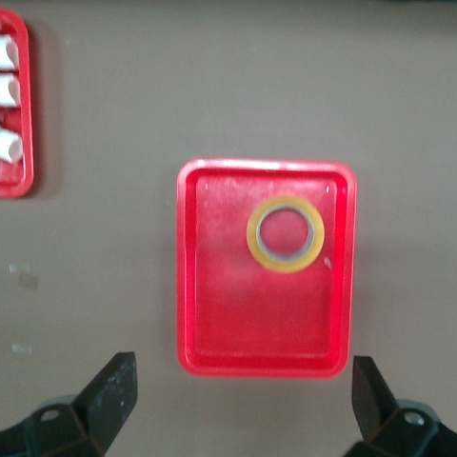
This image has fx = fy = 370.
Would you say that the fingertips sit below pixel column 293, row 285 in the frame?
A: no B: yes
B
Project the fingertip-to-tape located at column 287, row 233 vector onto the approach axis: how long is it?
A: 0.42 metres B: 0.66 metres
A
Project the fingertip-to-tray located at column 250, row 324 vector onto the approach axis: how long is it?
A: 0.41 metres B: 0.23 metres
A
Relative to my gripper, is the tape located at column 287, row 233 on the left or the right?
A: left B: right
B
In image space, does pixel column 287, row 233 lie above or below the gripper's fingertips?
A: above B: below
A
